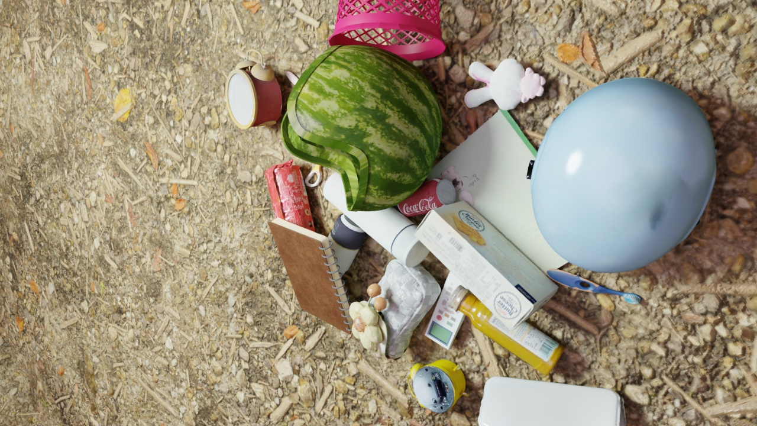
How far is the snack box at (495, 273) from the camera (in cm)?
83.2
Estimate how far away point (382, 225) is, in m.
0.930
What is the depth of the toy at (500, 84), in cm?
82.3
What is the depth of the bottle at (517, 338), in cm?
85.7
